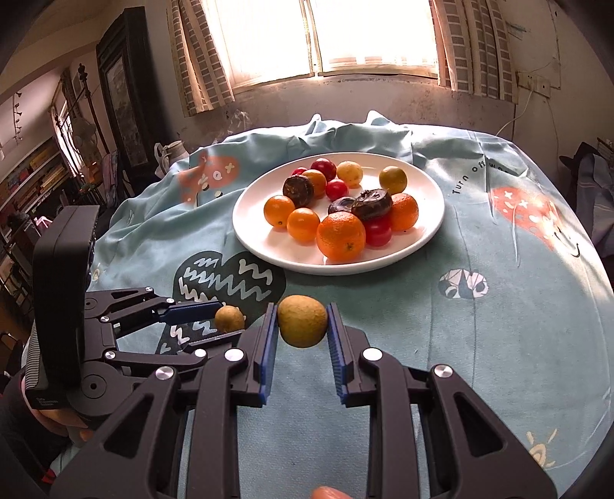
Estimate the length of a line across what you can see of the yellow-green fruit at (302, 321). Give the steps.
Real size ≈ 2.7 cm
Edge pixels: (302, 295), (302, 348)
Apparent size = 348 − 295 = 53 px
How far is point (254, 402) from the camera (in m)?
0.063
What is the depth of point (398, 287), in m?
0.192
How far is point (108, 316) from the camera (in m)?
0.118
